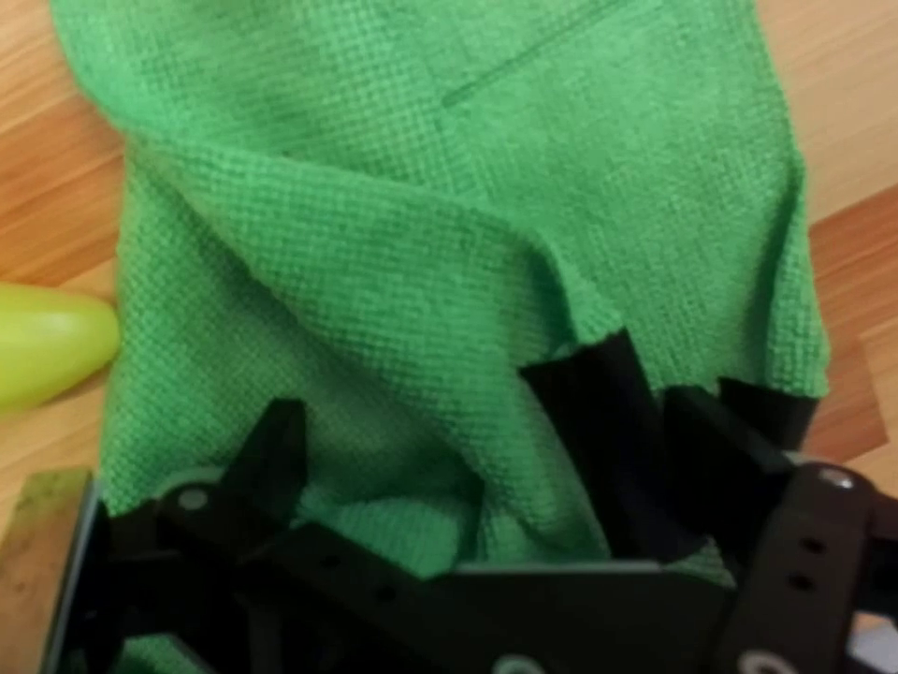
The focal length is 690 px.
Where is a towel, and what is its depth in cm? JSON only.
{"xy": [347, 224], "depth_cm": 12.7}
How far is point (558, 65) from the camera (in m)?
0.140
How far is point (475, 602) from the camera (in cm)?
8.6
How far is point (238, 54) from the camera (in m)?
0.132
